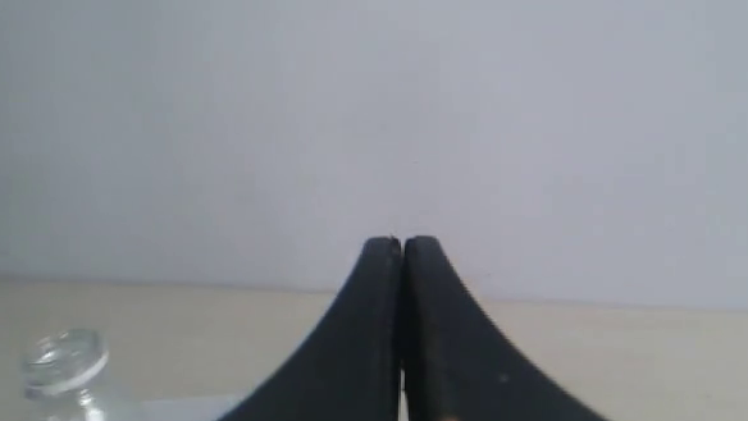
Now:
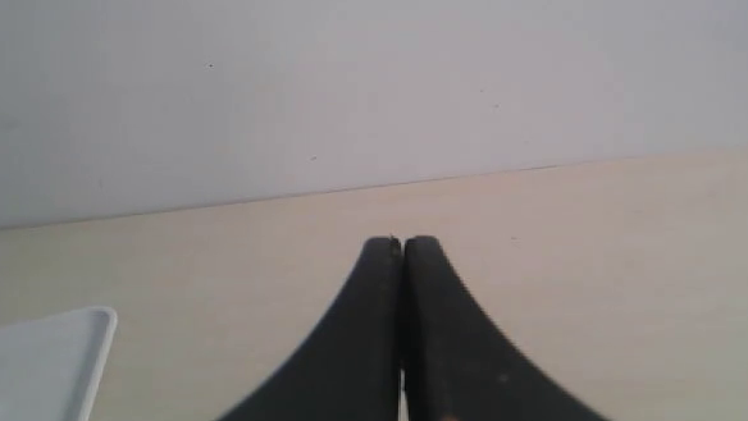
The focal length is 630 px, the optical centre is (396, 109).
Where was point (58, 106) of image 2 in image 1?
[287, 184]
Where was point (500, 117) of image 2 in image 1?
[699, 243]
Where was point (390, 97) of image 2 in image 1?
[581, 210]
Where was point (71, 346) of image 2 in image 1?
hidden
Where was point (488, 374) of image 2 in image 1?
on the gripper
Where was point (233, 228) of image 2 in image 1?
hidden
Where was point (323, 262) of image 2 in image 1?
hidden
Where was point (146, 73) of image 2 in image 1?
[360, 164]
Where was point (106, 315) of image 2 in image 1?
hidden
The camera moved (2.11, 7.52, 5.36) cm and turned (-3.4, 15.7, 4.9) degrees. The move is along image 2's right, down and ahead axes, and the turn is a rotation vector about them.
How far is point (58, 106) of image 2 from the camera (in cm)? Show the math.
Same point in image 1: (287, 184)
Lens distortion: small
With the camera's turn undone = (287, 184) rotated by (3.4, -15.7, -4.9) degrees = (103, 169)
Shift in y = 169 − 106 = 63 px
Pixels from centre = 169 − 109 = 60 px
Depth = (focal length × move down − pixels from centre × move ahead) / shift = (630 × 7.52 − 60 × 5.36) / 63 = (4737.6 − 321.6) / 63 = 4416 / 63 = 70.1 cm
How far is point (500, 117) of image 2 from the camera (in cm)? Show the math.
Same point in image 1: (699, 243)
Lens distortion: small
With the camera's turn undone = (699, 243) rotated by (3.4, -15.7, -4.9) degrees = (513, 178)
Shift in y = 178 − 117 = 61 px
Pixels from centre = 178 − 109 = 69 px
Depth = (focal length × move down − pixels from centre × move ahead) / shift = (630 × 7.52 − 69 × 5.36) / 61 = (4737.6 − 369.84) / 61 = 4367.76 / 61 = 71.6 cm
